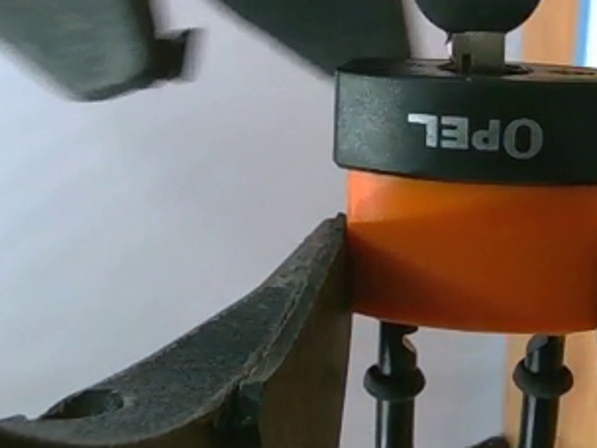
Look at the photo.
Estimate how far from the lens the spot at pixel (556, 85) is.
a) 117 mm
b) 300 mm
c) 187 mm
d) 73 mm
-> a
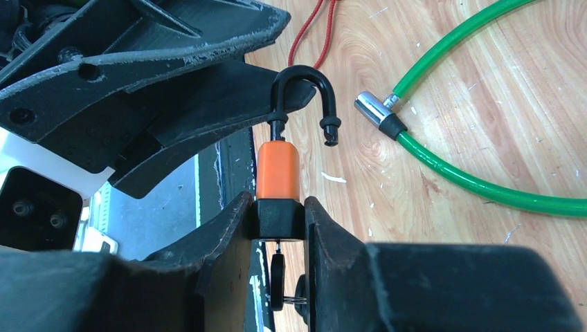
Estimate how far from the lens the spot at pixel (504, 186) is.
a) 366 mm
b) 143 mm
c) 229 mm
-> c
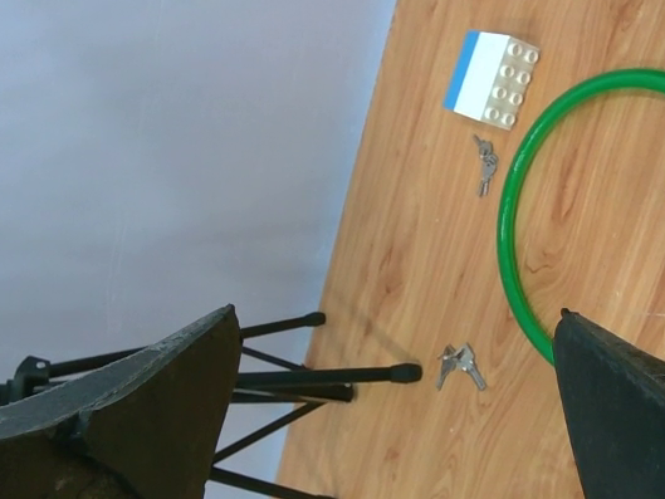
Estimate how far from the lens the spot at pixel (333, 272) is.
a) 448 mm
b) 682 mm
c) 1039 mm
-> b
